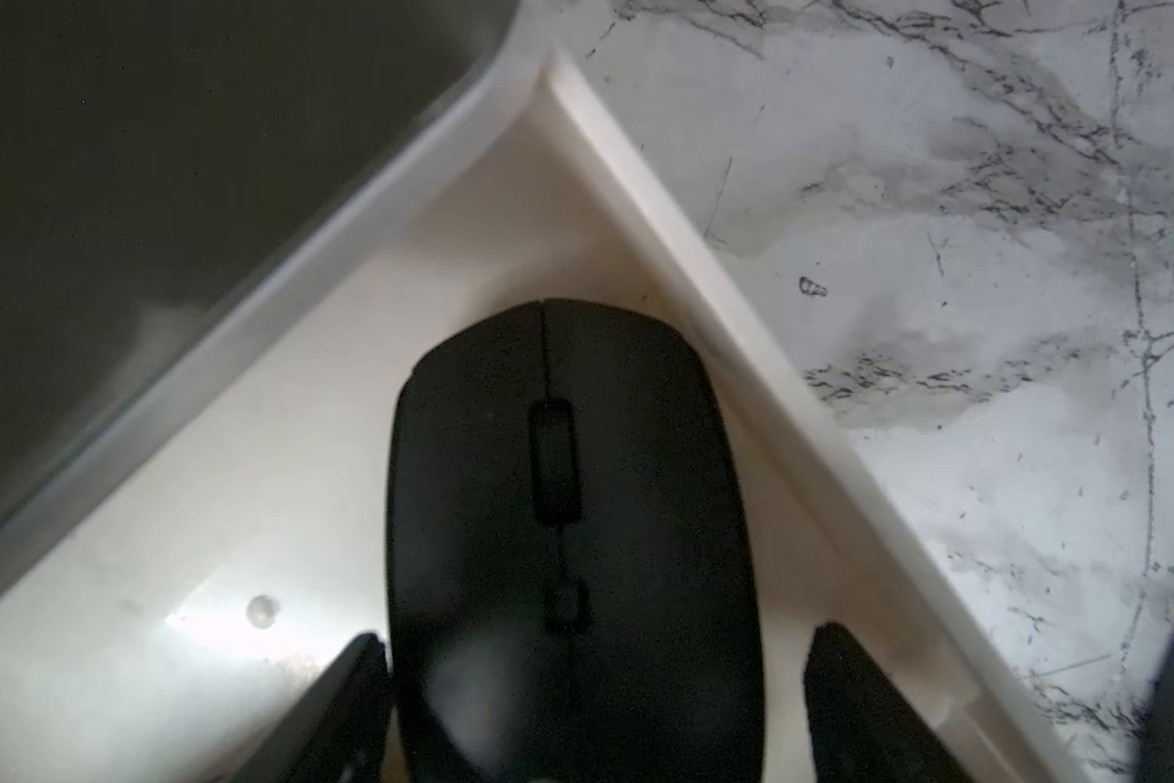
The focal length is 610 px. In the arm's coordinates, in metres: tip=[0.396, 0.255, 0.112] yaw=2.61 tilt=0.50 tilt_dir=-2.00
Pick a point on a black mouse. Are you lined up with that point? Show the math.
Black mouse: pixel (576, 633)
Where the gripper would land: (591, 679)
Error right in the picture ~ -0.003 m
Error up in the picture ~ 0.007 m
Picture right, in the arm's axes = (cos(yaw), sin(yaw)) = (cos(2.61), sin(2.61)) = (-0.862, 0.507)
Picture up, in the arm's axes = (-sin(yaw), cos(yaw)) = (-0.507, -0.862)
Move = error right * picture right + error up * picture up = -0.003 * (-0.862, 0.507) + 0.007 * (-0.507, -0.862) = (-0.001, -0.008) m
Target = tip + move = (0.396, 0.255) + (-0.001, -0.008) = (0.395, 0.247) m
Distance to move = sqrt((-0.001)**2 + (-0.008)**2) = 0.008 m
Lined up (within 0.02 m)? 0.008 < 0.02, so yes
